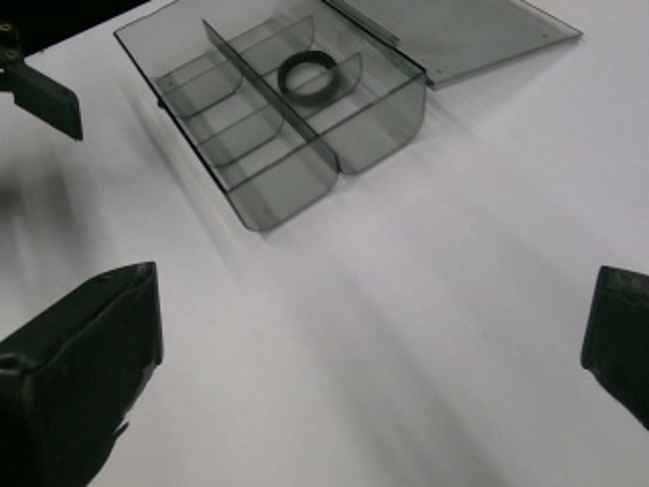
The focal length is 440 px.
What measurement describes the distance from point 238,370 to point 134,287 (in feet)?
0.47

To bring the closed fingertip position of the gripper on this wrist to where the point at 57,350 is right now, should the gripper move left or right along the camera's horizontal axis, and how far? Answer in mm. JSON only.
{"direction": "left", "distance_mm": 45}

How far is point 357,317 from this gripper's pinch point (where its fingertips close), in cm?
10.5

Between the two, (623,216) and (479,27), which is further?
(479,27)

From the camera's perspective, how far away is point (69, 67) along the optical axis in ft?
1.26

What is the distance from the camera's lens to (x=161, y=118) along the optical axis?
12.71 inches

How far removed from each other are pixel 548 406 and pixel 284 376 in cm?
11.2

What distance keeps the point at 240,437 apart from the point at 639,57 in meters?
0.31

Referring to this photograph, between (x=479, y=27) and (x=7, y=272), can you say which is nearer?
(x=7, y=272)

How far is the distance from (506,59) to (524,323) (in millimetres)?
183

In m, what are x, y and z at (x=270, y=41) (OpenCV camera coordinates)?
(-0.039, -0.147, 0.320)

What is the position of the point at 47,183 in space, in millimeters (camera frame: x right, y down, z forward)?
(-195, -42, 309)

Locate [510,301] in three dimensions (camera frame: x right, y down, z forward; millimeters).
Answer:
(86, 27, 202)

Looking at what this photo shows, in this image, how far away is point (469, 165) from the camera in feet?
0.81

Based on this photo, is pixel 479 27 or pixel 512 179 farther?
pixel 479 27

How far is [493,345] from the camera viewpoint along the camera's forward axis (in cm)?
19.3

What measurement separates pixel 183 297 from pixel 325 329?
3.21 inches

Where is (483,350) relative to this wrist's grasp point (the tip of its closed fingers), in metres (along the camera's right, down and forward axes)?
(0.061, 0.040, 0.081)

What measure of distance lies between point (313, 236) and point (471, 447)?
0.13 meters

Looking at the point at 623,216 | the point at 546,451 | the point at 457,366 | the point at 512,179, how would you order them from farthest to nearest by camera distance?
the point at 512,179 → the point at 623,216 → the point at 457,366 → the point at 546,451

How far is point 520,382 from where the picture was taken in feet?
0.60

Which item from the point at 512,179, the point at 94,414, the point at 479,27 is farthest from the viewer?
the point at 479,27

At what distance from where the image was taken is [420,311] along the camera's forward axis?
208 mm

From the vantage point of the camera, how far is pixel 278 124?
0.28 m

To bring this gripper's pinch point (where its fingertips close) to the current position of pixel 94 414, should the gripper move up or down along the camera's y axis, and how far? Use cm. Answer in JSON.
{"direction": "down", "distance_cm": 1.9}

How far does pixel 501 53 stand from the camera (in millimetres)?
290

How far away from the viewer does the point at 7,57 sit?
22.0cm
